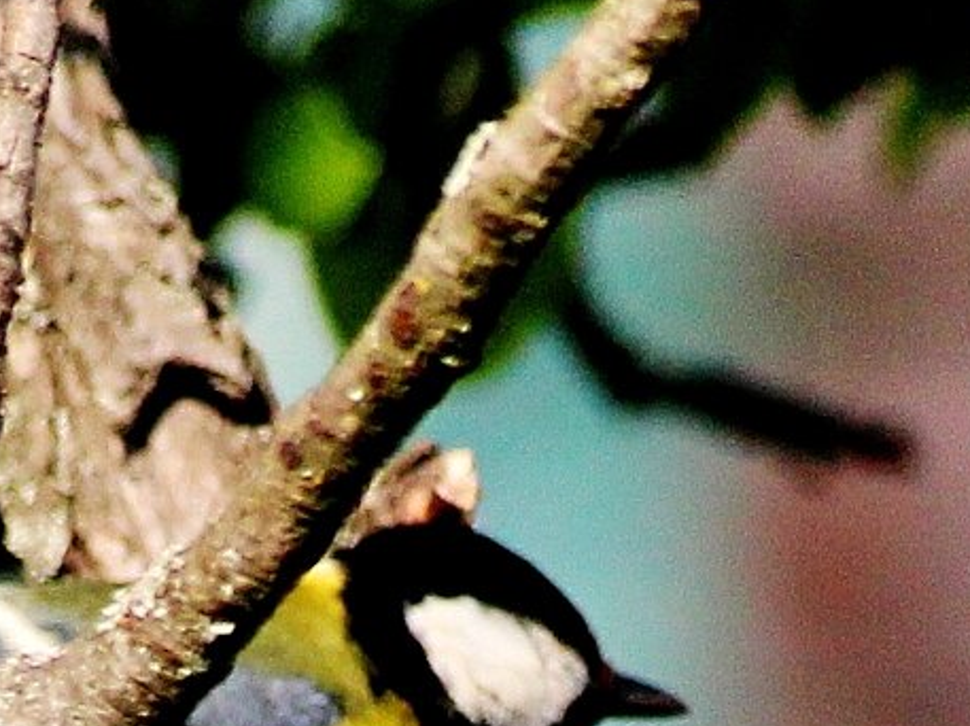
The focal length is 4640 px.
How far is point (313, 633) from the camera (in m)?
0.457
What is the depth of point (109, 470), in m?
0.375
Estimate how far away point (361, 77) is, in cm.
40.3
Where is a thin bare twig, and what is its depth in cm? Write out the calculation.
Pixel: (729, 400)
Opposite edges: (559, 334), (909, 465)
Size in the image = sqrt((909 - 559)^2 + (465 - 334)^2) = 374 px
Actual size ≈ 3.3 cm
Distance from the camera = focal length * actual size / size in the image = 4640 * 3.3 / 374 = 40.9 cm
